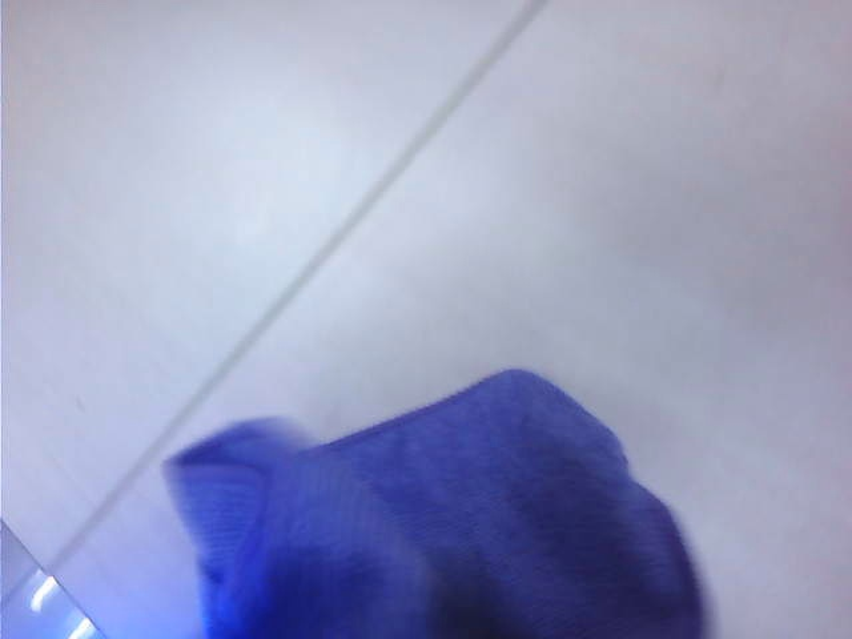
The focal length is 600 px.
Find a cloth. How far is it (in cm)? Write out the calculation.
Location: (486, 513)
Edge pixels: (176, 504), (662, 504)
Size in pixels = 662 - 176 = 486 px
Physical size: about 20.3 cm
Depth = focal length * physical size / size in pixels = 600 * 20.3 / 486 = 25.1 cm
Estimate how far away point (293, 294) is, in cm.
28.9
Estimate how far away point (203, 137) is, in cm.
32.5
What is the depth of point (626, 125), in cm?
29.3
